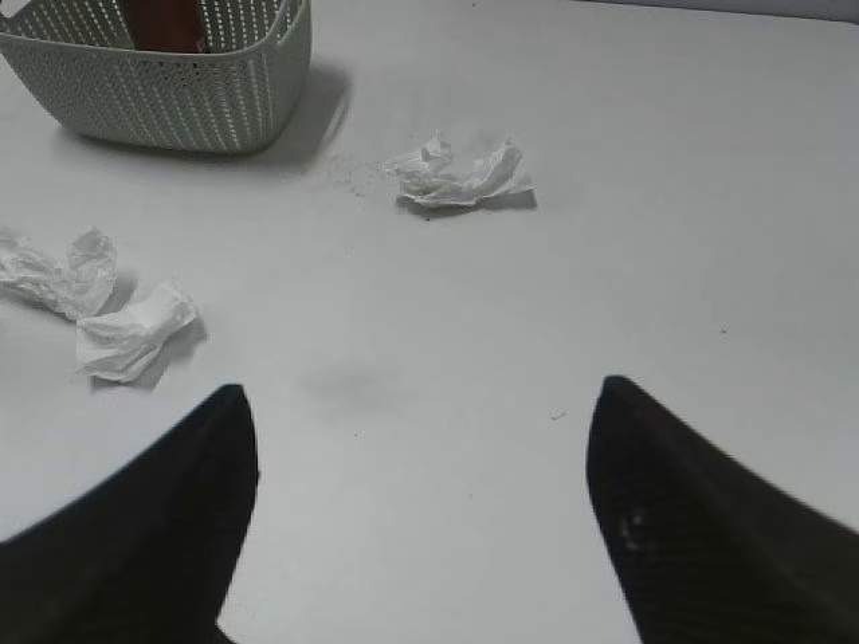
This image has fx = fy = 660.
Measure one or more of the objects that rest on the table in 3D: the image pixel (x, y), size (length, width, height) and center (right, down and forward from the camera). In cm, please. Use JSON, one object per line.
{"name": "crumpled white tissue", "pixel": [118, 346], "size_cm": [6.7, 3.8, 2.7], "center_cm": [-17.1, 0.7, 38.8]}
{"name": "crumpled white tissue", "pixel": [422, 175], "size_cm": [9.6, 3.5, 3.8], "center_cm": [1.9, -10.0, 45.3]}

